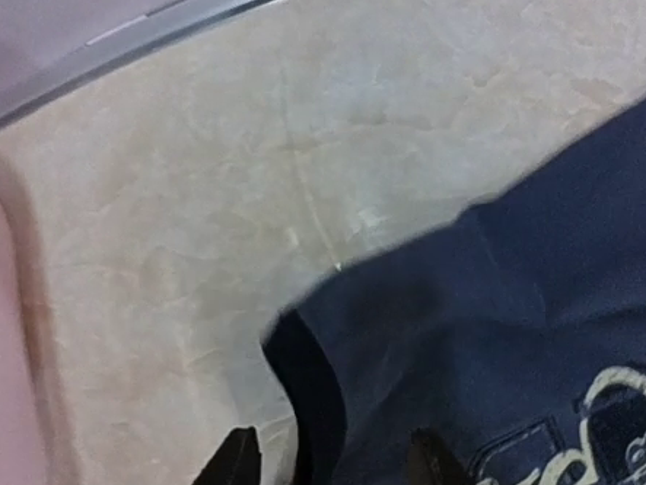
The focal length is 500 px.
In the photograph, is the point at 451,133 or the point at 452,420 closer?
the point at 452,420

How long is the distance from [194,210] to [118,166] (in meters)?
0.055

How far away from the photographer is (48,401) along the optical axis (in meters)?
0.243

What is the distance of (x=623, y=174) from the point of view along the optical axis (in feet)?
0.706

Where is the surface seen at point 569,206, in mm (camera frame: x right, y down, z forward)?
(118, -16, 218)

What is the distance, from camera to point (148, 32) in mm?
270

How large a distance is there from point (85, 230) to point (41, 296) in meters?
0.048

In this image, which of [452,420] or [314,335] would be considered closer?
[452,420]

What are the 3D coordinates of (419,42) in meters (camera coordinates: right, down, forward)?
(0.051, -0.104, 0.243)

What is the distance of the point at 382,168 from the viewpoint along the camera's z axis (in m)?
0.236

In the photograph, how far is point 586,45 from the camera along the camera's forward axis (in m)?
0.229

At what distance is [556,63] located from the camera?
9.08 inches

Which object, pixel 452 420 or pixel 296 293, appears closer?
pixel 452 420

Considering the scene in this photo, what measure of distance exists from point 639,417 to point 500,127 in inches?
6.30

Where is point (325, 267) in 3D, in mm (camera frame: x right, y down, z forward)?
(1, 12, 233)

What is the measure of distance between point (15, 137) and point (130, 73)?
0.091 m

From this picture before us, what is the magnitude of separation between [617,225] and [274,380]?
0.181m

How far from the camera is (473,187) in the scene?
9.00 inches

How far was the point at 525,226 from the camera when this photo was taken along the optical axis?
0.221 meters

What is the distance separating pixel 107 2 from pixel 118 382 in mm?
218

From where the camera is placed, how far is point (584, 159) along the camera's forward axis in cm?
22.0
